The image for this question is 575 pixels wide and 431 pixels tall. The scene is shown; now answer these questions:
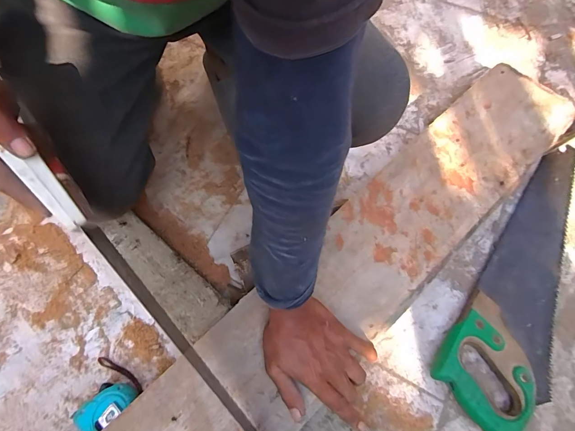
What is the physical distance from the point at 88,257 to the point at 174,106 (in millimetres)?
330

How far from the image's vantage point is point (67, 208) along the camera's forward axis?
0.294m

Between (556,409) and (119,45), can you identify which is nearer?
(119,45)

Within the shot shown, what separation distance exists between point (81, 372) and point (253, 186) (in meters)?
0.398

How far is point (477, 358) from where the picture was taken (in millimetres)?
509

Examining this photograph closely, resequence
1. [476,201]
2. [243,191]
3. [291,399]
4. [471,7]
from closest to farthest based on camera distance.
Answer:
[291,399], [476,201], [243,191], [471,7]

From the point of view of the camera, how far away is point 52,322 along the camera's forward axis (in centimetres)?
49.9

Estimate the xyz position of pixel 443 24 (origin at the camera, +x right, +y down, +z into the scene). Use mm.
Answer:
(357, -443, 784)

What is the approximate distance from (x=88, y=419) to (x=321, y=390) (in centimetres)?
29.2

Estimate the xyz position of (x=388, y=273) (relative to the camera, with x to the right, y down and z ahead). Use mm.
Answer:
(134, 76, 480)

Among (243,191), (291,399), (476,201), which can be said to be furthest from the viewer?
(243,191)

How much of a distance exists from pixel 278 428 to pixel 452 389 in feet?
0.780

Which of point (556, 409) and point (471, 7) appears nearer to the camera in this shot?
point (556, 409)

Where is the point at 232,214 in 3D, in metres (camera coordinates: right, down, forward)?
(-0.095, -0.004, 0.583)

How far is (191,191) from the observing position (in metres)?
0.588

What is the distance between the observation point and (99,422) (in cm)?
42.2

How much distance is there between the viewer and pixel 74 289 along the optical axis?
517 mm

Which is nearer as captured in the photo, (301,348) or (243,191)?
(301,348)

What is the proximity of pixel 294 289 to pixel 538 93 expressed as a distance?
577 millimetres

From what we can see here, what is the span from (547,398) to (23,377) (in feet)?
2.283

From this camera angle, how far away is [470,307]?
51.4cm

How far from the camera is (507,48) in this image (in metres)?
0.776

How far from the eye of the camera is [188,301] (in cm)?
47.1
